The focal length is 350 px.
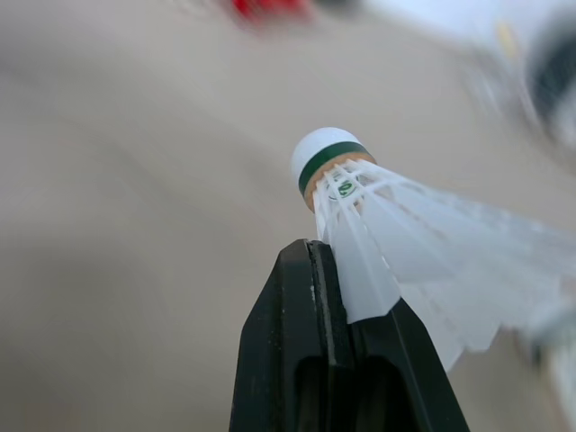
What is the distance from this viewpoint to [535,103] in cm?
32.2

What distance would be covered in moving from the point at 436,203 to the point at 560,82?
300mm

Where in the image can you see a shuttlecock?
(382, 211)

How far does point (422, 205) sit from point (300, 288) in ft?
0.156

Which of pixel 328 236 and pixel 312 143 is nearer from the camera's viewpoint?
pixel 328 236

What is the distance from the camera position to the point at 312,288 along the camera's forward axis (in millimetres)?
67

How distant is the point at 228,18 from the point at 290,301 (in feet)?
1.010

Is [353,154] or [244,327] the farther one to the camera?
[353,154]

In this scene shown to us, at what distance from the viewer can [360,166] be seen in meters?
0.106

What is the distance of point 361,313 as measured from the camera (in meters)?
0.063

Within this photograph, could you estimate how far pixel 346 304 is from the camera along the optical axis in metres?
0.065

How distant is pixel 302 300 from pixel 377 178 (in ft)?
0.164

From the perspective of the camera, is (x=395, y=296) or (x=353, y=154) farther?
(x=353, y=154)

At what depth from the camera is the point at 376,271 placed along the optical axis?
67 millimetres

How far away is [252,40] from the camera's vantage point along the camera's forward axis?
28.2 cm

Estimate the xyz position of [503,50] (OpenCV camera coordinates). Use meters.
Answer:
(0.257, -0.200, 0.418)

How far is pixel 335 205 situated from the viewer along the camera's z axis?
9.4 centimetres

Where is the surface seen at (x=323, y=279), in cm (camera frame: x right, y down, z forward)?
(0.7, 1.2, 6.9)
